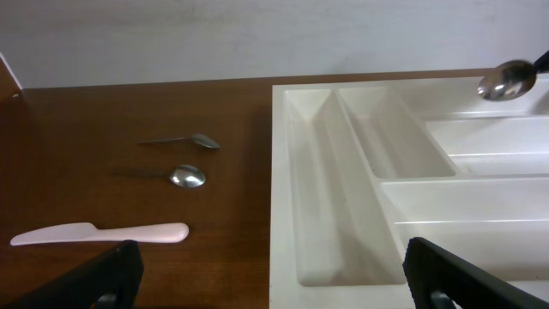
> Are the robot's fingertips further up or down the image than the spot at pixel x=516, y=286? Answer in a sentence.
The robot's fingertips are further up in the image.
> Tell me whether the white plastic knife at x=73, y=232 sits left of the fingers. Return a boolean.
True
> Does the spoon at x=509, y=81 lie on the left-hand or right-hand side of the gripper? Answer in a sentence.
With respect to the fingers, the spoon at x=509, y=81 is located on the right.
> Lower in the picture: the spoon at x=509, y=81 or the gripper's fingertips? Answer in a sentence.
The gripper's fingertips are lower in the picture.
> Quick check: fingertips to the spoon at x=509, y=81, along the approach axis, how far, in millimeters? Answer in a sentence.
The remaining forward travel before the fingers are even with the spoon at x=509, y=81 is 268 mm.
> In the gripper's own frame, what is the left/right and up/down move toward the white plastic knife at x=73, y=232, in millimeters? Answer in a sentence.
To line the gripper up with the white plastic knife at x=73, y=232 in its own frame, it should move 204 mm to the left and 121 mm down.
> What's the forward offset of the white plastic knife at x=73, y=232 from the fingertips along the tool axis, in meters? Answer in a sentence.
The forward offset of the white plastic knife at x=73, y=232 from the gripper's fingertips along the gripper's pointing direction is 0.145 m.
